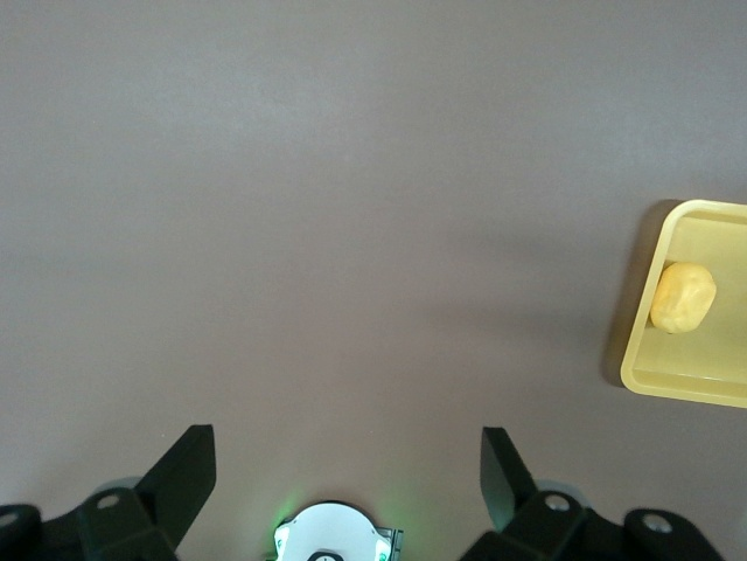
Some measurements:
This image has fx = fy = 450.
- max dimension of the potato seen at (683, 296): 0.09 metres.
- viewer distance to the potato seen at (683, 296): 0.54 metres.
